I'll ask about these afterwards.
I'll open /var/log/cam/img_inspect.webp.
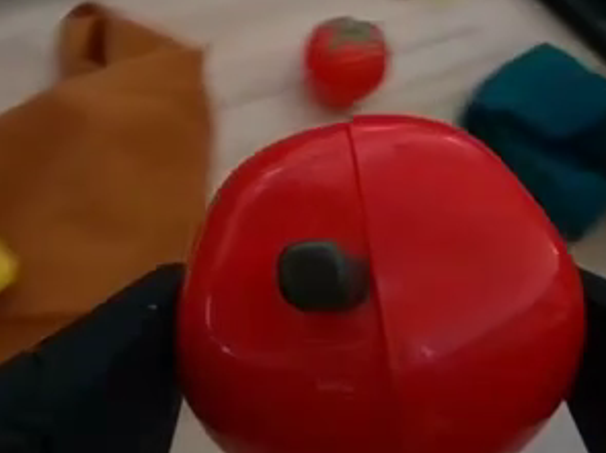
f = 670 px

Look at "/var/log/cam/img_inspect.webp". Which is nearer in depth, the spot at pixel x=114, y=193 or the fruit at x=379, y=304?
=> The fruit at x=379, y=304, by the look of it.
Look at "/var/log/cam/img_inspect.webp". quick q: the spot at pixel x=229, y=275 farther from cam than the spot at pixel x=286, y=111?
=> no
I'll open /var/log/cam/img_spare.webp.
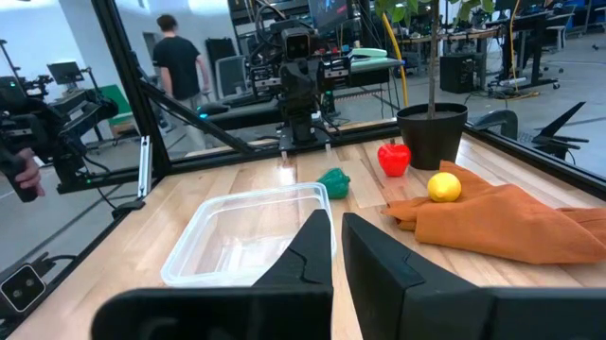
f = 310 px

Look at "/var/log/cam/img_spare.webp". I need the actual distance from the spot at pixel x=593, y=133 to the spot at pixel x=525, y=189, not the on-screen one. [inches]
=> Estimated: 108.5 inches.
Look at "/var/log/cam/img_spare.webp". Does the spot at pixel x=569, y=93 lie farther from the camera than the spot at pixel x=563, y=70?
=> no
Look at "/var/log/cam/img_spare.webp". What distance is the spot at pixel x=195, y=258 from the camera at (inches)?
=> The camera is 13.1 inches from the spot at pixel x=195, y=258.
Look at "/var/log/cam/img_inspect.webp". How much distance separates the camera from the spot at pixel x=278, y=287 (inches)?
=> I'd say 3.3 inches.
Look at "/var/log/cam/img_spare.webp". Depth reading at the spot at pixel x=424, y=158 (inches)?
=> The spot at pixel x=424, y=158 sits about 21.5 inches away.
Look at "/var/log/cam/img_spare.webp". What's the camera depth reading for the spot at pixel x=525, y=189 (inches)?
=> That's 17.4 inches.
